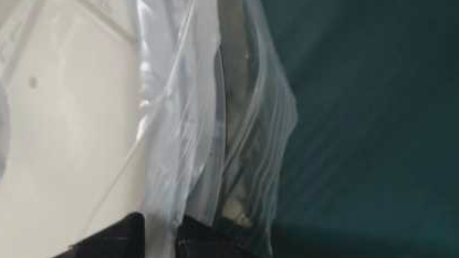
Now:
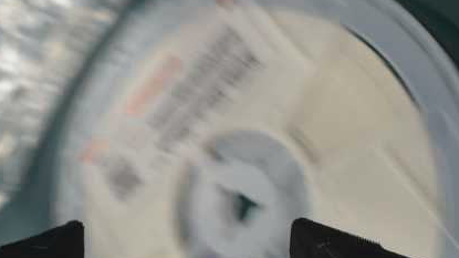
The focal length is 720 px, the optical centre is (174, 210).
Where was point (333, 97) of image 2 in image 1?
out of view
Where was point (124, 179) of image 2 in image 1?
out of view
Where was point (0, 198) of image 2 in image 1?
out of view
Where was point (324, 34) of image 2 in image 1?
out of view
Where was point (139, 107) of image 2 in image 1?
out of view
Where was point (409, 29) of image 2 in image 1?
out of view
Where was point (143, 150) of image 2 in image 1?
out of view
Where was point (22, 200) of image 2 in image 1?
out of view
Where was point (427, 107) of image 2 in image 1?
out of view
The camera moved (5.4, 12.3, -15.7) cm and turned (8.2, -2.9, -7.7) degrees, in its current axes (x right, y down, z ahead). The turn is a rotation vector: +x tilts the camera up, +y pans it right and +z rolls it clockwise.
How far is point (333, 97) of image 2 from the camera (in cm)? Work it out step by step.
Same point in image 1: out of view, so can't triangulate
Depth by eye ≈ 24.2 cm
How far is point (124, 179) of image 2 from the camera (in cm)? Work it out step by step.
Same point in image 1: out of view, so can't triangulate
Depth by eye ≈ 29.0 cm
